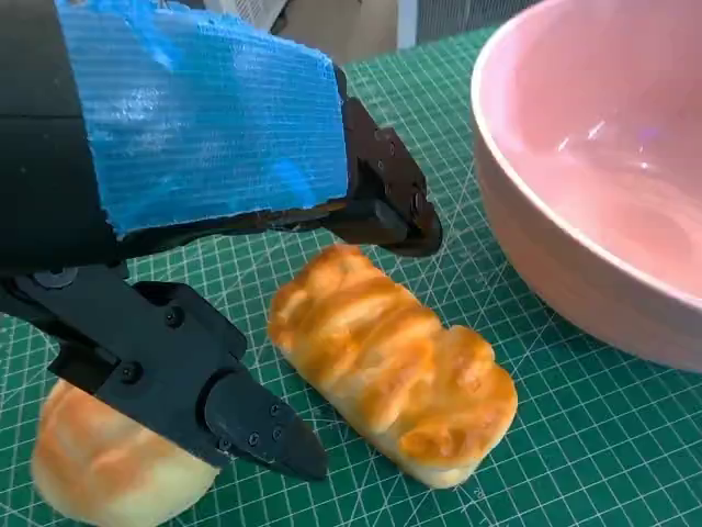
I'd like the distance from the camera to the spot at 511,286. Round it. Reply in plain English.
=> The spot at 511,286 lies at roughly 0.23 m from the camera.
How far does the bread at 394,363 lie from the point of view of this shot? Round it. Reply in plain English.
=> The bread at 394,363 appears at a camera distance of 0.17 m.
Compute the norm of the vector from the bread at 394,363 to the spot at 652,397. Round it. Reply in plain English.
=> Going straight from the bread at 394,363 to the spot at 652,397 covers 0.12 m.
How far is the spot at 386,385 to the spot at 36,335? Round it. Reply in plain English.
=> The distance of the spot at 386,385 from the spot at 36,335 is about 0.20 m.
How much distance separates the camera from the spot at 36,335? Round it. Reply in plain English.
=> Measured from the camera, the spot at 36,335 is 0.23 m away.
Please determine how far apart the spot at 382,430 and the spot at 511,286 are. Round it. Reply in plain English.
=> Measured point to point, the spot at 382,430 and the spot at 511,286 are 0.11 m apart.
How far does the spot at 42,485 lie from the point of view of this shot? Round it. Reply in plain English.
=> The camera is separated from the spot at 42,485 by 0.16 m.
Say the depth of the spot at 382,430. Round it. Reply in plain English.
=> The distance from the camera to the spot at 382,430 is 0.16 m.
